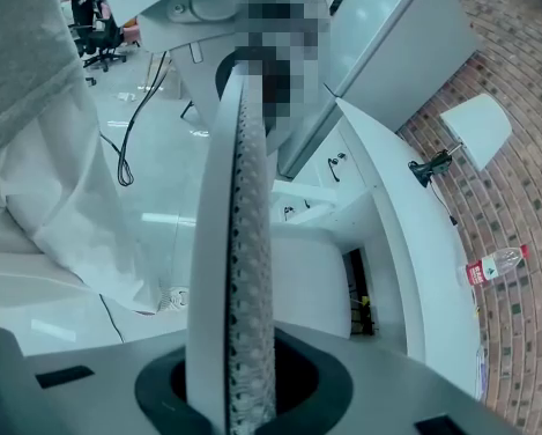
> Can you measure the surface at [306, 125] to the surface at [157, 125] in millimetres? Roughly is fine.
1084
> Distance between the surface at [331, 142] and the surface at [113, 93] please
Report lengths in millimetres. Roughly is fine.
1886
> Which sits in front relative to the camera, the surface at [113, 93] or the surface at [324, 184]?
surface at [324, 184]
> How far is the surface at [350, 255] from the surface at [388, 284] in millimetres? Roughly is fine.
474
